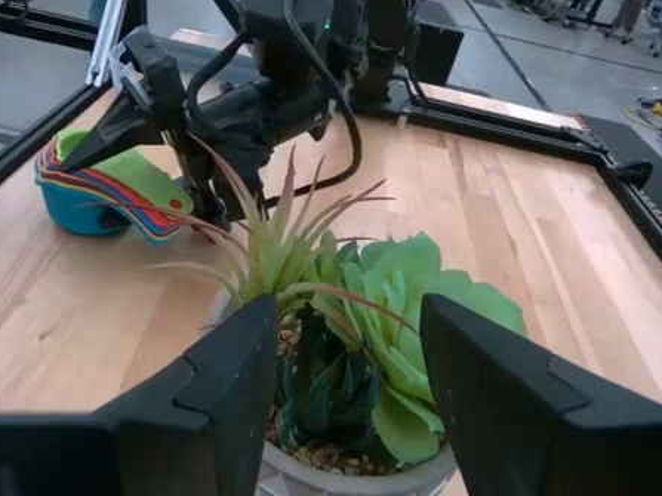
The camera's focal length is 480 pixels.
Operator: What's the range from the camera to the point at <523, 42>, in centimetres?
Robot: 476.8
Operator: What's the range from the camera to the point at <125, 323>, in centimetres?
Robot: 34.7
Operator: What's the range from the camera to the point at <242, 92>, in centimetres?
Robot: 36.3
